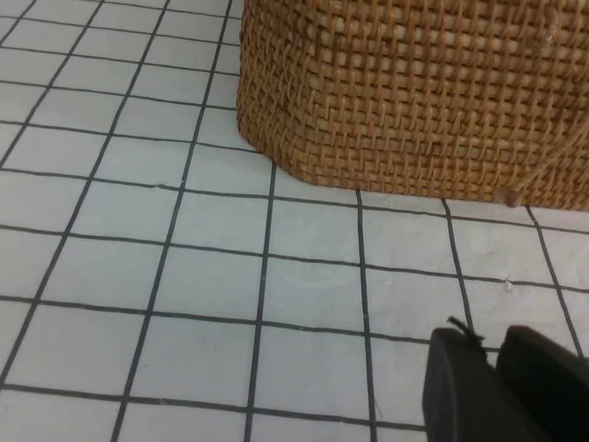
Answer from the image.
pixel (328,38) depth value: 0.26 meters.
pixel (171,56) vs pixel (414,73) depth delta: 0.15 meters.
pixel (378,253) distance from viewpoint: 0.30 meters.
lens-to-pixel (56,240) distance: 0.27 meters.
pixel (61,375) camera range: 0.23 meters.
